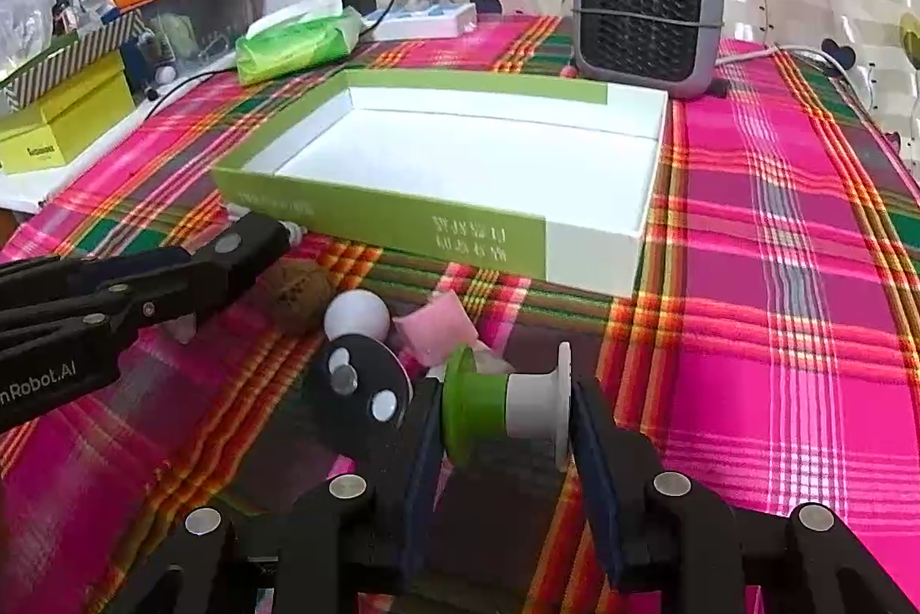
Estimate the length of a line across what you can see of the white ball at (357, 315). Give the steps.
True size ≈ 2.5 cm
Edge pixels: (325, 314), (390, 317)
Apparent size = sqrt((390 - 325)^2 + (317 - 314)^2) = 65 px
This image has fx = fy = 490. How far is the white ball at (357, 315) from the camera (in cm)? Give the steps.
Depth = focal length * true size / apparent size = 490 * 2.5 / 65 = 18.8 cm
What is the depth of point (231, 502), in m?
0.138
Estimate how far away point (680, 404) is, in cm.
16.2
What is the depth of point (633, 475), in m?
0.081
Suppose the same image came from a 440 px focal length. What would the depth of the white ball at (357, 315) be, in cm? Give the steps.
Depth = focal length * true size / apparent size = 440 * 2.5 / 65 = 16.9 cm
